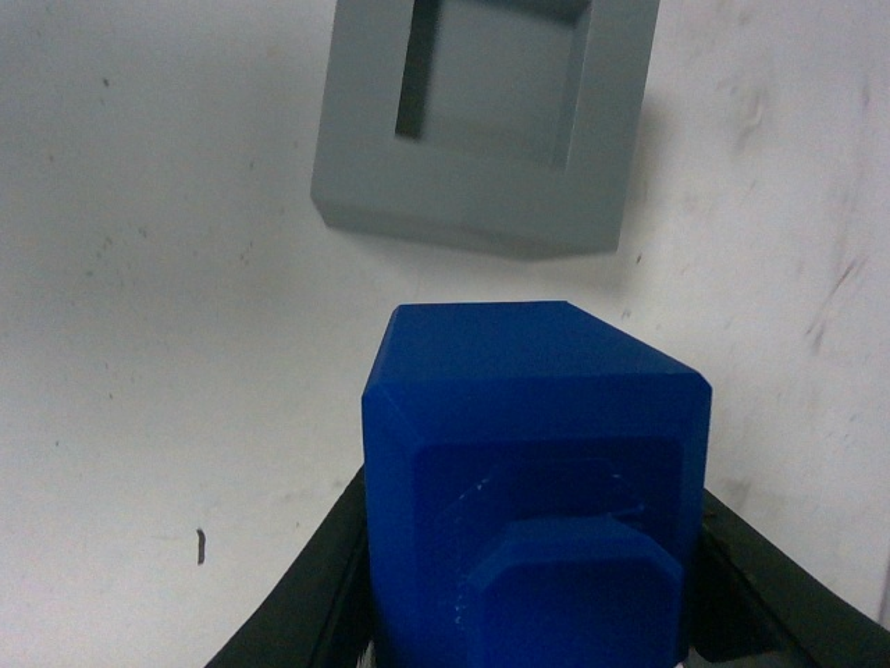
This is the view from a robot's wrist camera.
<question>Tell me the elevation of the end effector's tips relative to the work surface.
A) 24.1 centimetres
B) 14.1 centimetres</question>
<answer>B</answer>
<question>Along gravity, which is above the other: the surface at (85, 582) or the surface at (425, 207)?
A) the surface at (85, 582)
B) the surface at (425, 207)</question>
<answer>B</answer>
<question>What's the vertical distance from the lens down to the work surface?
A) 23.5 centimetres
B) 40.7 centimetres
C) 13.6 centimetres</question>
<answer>A</answer>
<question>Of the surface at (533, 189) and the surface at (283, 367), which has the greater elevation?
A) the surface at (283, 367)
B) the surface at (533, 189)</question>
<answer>B</answer>
